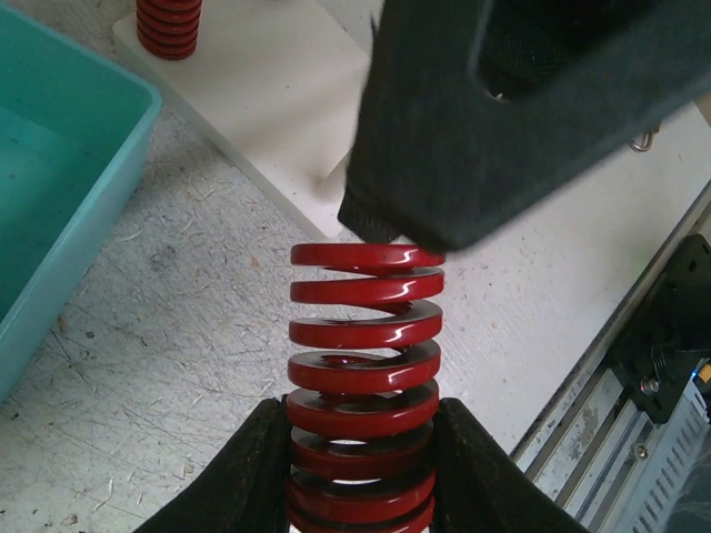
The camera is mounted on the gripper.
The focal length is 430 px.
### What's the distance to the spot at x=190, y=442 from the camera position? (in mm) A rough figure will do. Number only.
206

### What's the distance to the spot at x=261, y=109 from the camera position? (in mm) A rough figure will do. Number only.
247

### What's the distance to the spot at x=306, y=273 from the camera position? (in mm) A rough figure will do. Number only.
250

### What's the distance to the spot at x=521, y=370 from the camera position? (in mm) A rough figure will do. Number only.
301

